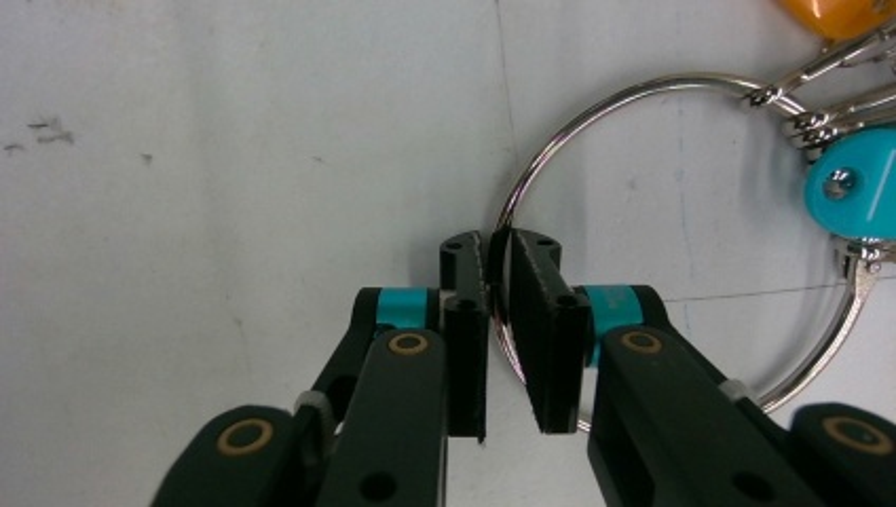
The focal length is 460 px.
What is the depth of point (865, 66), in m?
0.09
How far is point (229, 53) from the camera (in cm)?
9.4
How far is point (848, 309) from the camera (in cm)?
10.6
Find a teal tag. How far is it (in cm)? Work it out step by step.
Position in the image: (856, 199)
Edges: (849, 136), (849, 237)
Size in the image = 237 - 136 = 101 px
Physical size ≈ 2.1 cm
Distance = focal length × physical size / size in the image = 460 × 2.1 / 101 = 9.6 cm
